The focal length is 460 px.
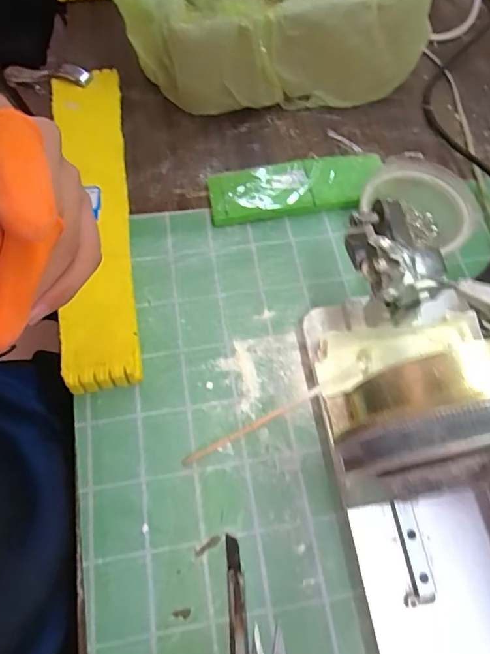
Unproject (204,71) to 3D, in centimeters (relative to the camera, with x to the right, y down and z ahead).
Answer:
(-4.1, -25.9, 45.2)

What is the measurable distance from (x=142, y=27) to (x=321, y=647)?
1.839 feet

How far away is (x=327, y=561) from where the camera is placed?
1.099 feet

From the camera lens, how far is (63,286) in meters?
0.216

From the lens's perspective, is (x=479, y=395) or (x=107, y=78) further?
(x=107, y=78)

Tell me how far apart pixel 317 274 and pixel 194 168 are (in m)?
0.176

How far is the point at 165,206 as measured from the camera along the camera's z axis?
45.7cm

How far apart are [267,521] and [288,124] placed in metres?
0.406

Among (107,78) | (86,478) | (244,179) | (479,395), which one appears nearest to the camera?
(479,395)

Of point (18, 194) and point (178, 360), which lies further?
point (178, 360)

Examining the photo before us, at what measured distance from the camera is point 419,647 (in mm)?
299

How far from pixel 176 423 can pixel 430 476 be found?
22.6 cm

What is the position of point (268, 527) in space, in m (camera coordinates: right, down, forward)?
(0.017, 0.142, 0.341)

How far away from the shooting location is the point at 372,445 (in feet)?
0.639

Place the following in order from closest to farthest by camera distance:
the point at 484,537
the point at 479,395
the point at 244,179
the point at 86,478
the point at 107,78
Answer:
1. the point at 479,395
2. the point at 484,537
3. the point at 86,478
4. the point at 244,179
5. the point at 107,78

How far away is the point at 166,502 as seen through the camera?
0.348 meters

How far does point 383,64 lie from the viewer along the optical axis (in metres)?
0.467

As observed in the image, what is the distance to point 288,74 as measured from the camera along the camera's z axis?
1.571 feet

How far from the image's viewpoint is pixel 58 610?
14.20 inches

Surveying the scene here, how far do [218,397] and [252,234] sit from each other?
0.162 metres

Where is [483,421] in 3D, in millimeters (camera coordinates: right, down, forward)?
(86, 34, 168)

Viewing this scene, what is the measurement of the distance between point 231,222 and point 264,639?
330 millimetres

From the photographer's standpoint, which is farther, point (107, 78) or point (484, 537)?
point (107, 78)
